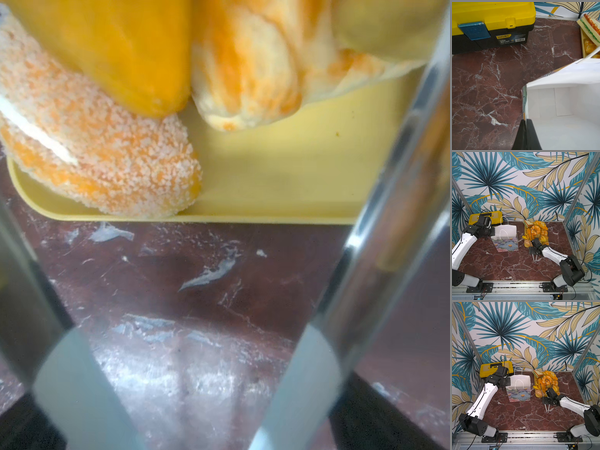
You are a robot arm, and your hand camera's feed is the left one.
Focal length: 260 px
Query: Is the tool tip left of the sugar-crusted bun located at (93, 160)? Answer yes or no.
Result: no
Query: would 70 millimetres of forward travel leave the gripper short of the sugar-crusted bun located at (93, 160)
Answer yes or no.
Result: no
